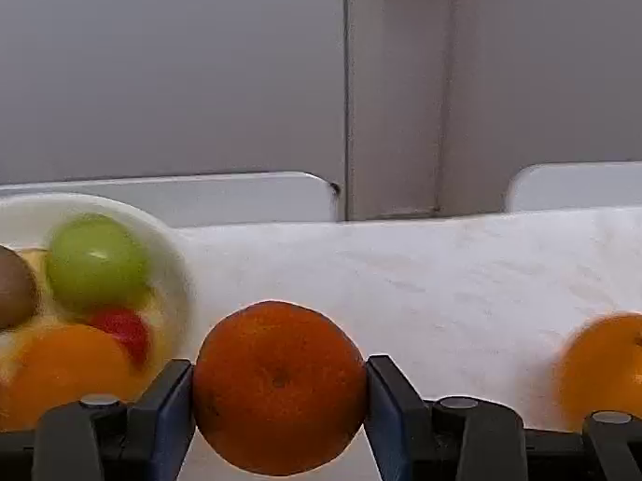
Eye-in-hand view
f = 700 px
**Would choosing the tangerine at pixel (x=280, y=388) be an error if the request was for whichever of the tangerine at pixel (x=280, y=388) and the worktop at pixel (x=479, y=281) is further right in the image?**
Yes.

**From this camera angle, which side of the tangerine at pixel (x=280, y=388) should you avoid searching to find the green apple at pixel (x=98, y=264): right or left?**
Right.

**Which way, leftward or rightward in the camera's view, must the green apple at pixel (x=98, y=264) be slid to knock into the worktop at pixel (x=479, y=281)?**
Rightward.

